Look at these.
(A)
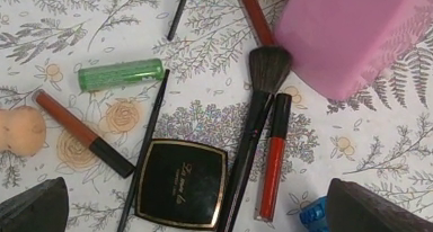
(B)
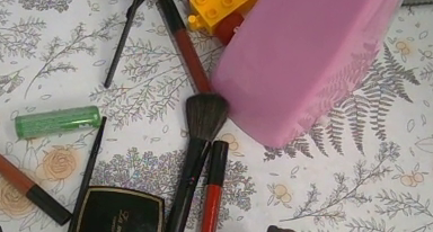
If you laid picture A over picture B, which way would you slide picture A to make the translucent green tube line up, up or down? down
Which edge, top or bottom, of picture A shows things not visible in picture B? bottom
